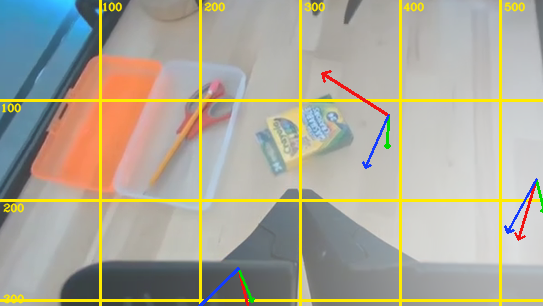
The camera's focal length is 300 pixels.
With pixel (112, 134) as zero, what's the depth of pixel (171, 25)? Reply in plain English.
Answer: From the viewpoint, pixel (171, 25) is farther than pixel (112, 134) by approximately 3.5 inches.
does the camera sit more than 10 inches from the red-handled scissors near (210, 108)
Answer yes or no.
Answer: yes
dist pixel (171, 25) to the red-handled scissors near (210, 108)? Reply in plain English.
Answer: The direct distance between pixel (171, 25) and the red-handled scissors near (210, 108) works out to 8.5 inches.
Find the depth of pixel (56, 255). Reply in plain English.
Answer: Pixel (56, 255) appears at a camera distance of 15.3 inches.
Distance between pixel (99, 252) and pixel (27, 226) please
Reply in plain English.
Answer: The estimated distance from pixel (27, 226) to pixel (99, 252) is 4.8 inches.
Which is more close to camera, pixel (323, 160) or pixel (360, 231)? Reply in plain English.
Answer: The nearer to the camera, of pixel (323, 160) and pixel (360, 231), is pixel (360, 231).
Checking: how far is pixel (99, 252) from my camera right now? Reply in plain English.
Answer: The z-distance from the camera to pixel (99, 252) is 15.1 inches.
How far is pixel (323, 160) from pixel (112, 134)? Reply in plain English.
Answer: A string stretched from pixel (323, 160) to pixel (112, 134) would measure 12.7 inches.
